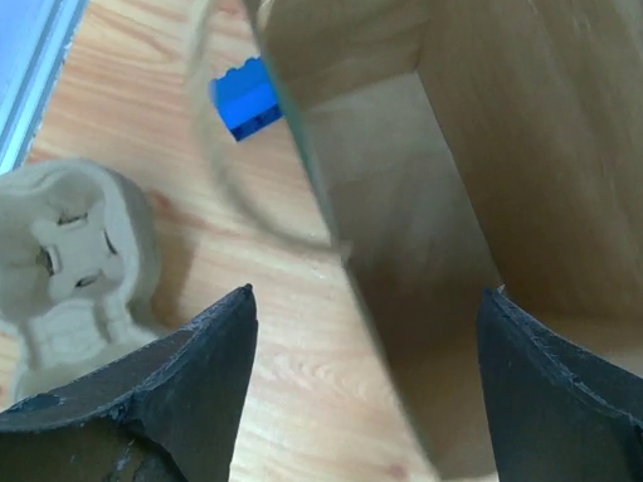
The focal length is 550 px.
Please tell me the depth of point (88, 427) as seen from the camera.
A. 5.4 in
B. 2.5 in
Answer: B. 2.5 in
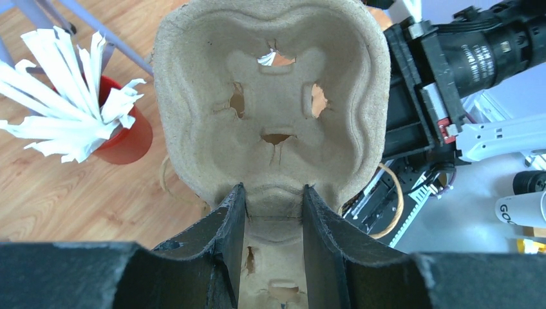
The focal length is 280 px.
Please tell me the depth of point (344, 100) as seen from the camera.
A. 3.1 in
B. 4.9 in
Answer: B. 4.9 in
